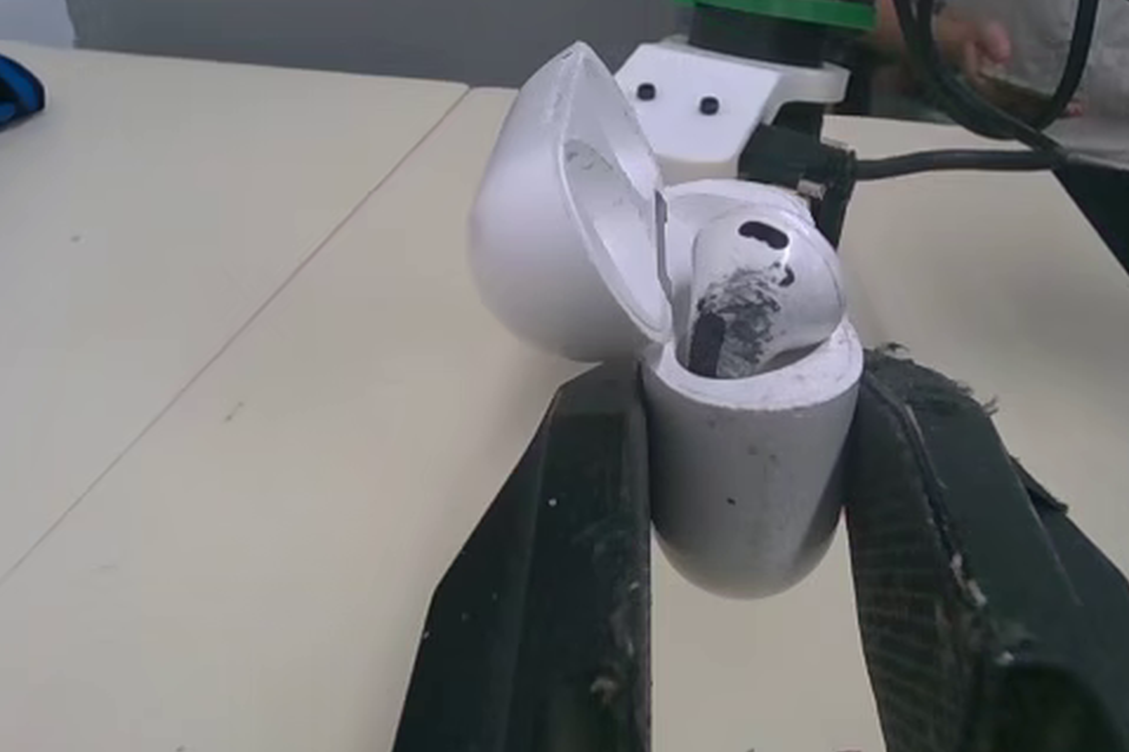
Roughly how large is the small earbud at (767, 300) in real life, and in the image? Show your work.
Physical size ≈ 1.5 cm
Edges: (762, 370), (775, 207)
Apparent size = √((775 − 762)² + (370 − 207)²) = 164 px
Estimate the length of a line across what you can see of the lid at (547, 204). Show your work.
Physical size ≈ 1.8 cm
Edges: (471, 210), (662, 197)
Apparent size = √((662 − 471)² + (210 − 197)²) = 191 px
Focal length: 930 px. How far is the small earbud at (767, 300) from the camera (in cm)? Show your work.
Depth = focal length × physical size / apparent size = 930 × 1.5 / 164 = 8.5 cm
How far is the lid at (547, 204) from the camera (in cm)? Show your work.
Depth = focal length × physical size / apparent size = 930 × 1.8 / 191 = 8.8 cm
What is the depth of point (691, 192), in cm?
9.3
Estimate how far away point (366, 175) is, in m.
0.49
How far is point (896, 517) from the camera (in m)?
0.07
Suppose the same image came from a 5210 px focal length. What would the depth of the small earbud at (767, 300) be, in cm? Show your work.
Depth = focal length × physical size / apparent size = 5210 × 1.5 / 164 = 47.7 cm
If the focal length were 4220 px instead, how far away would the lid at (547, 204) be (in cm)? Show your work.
Depth = focal length × physical size / apparent size = 4220 × 1.8 / 191 = 39.8 cm
